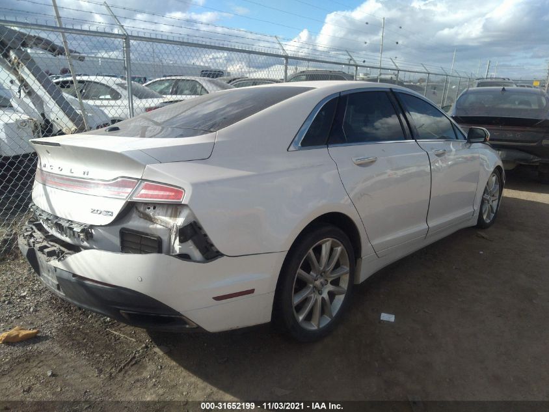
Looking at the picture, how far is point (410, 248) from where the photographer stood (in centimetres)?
342

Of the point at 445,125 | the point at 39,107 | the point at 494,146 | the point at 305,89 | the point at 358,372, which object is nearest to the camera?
the point at 358,372

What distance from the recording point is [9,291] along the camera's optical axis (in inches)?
127

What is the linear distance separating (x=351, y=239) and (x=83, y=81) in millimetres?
5969

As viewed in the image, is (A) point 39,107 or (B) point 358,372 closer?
(B) point 358,372

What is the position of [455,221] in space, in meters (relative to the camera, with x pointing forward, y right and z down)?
(3.98, 1.78, 0.15)

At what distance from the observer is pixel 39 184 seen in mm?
2591

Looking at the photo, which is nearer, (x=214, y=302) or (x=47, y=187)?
(x=214, y=302)

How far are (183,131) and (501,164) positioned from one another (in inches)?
165

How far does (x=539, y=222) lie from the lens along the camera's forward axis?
5169 mm

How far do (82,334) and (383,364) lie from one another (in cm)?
199

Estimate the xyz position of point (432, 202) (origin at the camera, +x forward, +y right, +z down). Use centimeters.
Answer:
(350, 137, -3)

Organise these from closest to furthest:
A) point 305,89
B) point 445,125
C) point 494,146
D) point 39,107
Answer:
point 305,89, point 445,125, point 39,107, point 494,146

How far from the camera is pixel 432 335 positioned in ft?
9.12

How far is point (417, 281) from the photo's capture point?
3562 mm

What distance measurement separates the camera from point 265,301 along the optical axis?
7.36 ft

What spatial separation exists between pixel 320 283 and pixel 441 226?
171 cm

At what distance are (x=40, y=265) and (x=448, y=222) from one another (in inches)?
133

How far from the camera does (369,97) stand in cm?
317

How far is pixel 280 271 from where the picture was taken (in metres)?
2.31

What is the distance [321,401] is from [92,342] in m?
1.52

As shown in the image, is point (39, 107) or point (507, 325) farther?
point (39, 107)

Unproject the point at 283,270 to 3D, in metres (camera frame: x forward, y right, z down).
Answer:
(2.33, 0.05, 0.37)
